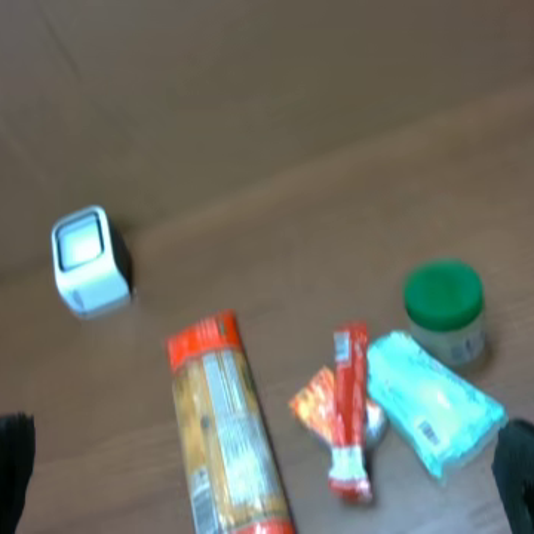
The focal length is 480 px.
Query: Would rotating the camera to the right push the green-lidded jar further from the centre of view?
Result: no
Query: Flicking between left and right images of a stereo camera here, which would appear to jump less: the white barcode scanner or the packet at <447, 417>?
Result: the white barcode scanner
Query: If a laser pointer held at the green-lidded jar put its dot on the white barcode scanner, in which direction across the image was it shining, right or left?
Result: left
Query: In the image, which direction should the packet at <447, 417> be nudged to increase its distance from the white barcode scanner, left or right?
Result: right
